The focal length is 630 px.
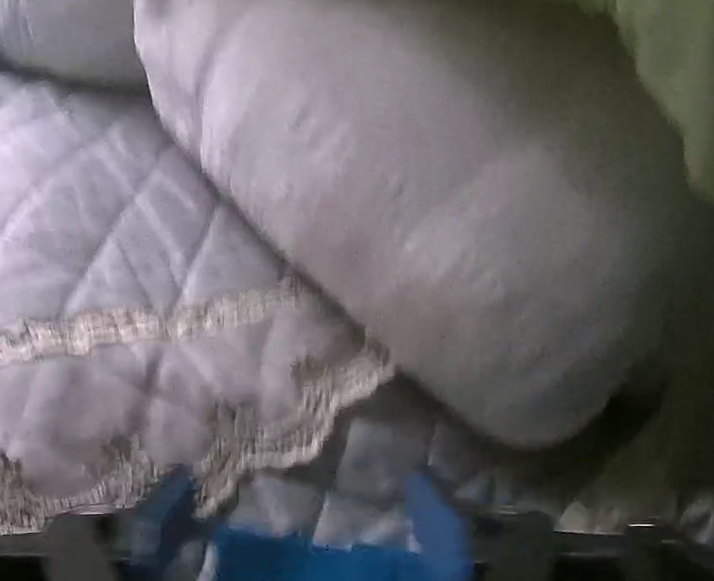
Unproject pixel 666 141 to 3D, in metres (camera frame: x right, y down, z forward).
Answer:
(0.099, -0.048, 0.178)

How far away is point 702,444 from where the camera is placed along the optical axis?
0.299 meters

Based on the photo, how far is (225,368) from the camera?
9.77 inches

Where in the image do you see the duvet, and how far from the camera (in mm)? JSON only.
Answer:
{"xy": [437, 213], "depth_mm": 216}

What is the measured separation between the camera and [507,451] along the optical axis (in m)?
0.287

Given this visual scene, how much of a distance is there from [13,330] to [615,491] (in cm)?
26.4

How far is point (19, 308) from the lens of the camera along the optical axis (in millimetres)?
216

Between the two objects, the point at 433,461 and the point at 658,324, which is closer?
the point at 658,324

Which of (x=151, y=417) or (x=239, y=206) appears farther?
(x=239, y=206)

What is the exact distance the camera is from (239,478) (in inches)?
9.06

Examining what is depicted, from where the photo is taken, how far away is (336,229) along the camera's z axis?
242 millimetres

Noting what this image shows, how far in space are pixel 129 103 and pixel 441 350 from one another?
0.256 m

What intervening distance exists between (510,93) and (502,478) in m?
0.176

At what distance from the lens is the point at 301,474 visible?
243 mm

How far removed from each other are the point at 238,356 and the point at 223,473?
0.051m

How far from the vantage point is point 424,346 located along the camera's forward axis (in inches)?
9.68

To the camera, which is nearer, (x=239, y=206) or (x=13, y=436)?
(x=13, y=436)

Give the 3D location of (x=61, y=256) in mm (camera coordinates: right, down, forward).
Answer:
(-125, -16, 245)
